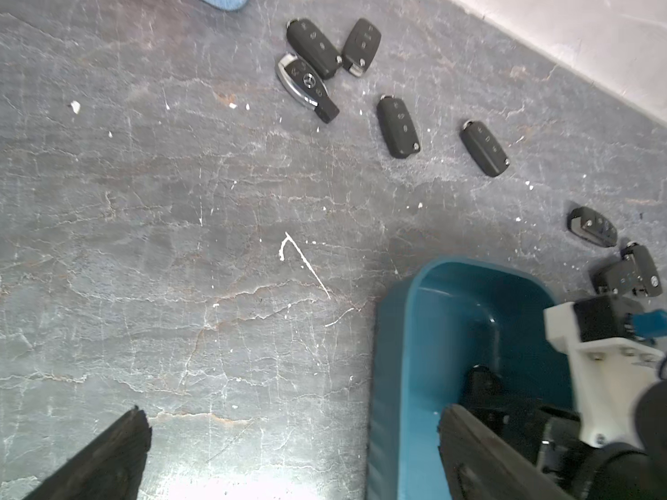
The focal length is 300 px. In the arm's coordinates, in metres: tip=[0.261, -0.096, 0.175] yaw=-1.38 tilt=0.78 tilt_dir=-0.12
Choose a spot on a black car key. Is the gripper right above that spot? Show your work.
Black car key: at (481, 145)
Spot straight below the gripper: (236, 379)
Offset right in the picture ≈ 0.265 m
Offset up in the picture ≈ 0.233 m
Picture right, in the arm's axes = (cos(yaw), sin(yaw)) = (cos(-1.38), sin(-1.38)) = (0.190, -0.982)
Picture up, in the arm's axes = (-sin(yaw), cos(yaw)) = (0.982, 0.190)
Move = offset right * picture right + offset up * picture up = 0.265 * (0.190, -0.982) + 0.233 * (0.982, 0.190) = (0.279, -0.216) m
Target = tip + move = (0.261, -0.096) + (0.279, -0.216) = (0.540, -0.312) m
Length of the move = sqrt(0.279^2 + (-0.216)^2) = 0.353 m
Lined up (within 0.02 m)? 0.353 >= 0.02, so no
